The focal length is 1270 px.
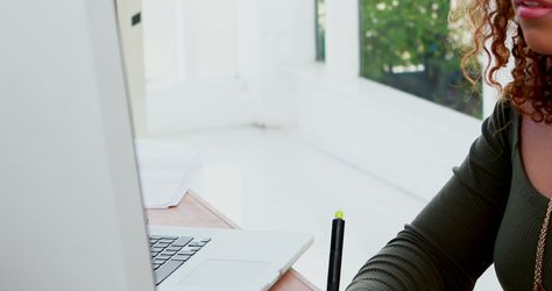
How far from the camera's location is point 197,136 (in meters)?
5.05

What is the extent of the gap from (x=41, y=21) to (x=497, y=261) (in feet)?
2.95

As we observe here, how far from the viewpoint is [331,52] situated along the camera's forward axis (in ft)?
15.9

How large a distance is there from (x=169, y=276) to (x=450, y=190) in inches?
14.0

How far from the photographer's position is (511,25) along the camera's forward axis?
160cm

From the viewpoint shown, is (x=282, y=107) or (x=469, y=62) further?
(x=282, y=107)

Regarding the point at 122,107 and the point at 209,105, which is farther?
the point at 209,105

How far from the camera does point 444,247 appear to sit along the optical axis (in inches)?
58.3

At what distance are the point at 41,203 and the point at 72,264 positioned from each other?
37 millimetres

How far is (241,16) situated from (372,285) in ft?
12.4

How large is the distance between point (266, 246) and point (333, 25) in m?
3.30

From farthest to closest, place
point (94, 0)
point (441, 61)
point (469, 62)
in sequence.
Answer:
point (441, 61) > point (469, 62) > point (94, 0)

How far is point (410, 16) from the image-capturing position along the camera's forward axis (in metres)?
4.40

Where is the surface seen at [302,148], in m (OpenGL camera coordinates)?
(0.10, -0.01, -4.85)

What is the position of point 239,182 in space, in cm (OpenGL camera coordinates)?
(-13, -13, -436)

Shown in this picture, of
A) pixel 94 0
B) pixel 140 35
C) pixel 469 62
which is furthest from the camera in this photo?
pixel 140 35

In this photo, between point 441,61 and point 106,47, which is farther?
point 441,61

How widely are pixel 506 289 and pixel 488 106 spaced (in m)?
2.36

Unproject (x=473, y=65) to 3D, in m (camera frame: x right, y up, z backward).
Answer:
(0.27, 0.11, -1.74)

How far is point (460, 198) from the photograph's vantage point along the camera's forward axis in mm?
1511

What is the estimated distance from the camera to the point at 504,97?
1.52 m

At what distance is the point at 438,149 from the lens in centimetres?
406

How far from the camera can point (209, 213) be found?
68.0 inches
